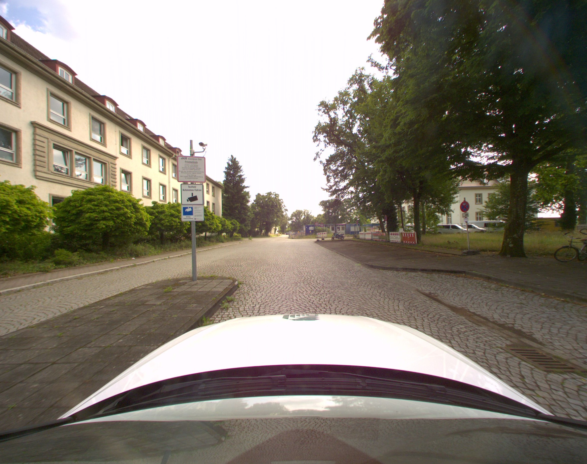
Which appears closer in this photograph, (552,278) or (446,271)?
(552,278)

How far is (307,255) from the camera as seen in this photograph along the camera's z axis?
590 inches

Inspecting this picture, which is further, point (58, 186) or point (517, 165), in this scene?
point (58, 186)

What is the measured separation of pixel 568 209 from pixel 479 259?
3206cm

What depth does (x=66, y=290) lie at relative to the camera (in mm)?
6676

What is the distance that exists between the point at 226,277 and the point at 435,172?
1243 cm

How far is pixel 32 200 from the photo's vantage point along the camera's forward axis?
894cm

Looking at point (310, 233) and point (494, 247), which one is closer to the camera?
point (494, 247)

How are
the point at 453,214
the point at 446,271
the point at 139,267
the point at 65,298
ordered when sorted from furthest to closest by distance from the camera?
the point at 453,214, the point at 139,267, the point at 446,271, the point at 65,298

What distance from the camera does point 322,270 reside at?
8.87 metres

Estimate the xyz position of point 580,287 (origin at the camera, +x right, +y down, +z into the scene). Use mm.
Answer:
(6335, 1262, 4914)

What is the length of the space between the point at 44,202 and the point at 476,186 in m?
58.4

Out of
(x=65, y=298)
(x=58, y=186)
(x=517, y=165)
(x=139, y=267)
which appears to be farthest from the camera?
(x=58, y=186)

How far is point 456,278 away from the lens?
6.90 metres

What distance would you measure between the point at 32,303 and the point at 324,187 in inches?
1464

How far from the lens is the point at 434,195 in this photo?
18.0 metres

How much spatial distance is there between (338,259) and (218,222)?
22478mm

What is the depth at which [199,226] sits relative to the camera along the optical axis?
2393 cm

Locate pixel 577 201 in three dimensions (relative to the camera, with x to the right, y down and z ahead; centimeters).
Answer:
(3149, -319, 2473)

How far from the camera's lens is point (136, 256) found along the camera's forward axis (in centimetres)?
1505

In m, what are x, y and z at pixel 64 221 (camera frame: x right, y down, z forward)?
(-12.95, -0.50, 12.19)

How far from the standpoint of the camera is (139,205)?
14411 mm

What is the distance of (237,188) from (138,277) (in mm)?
42710
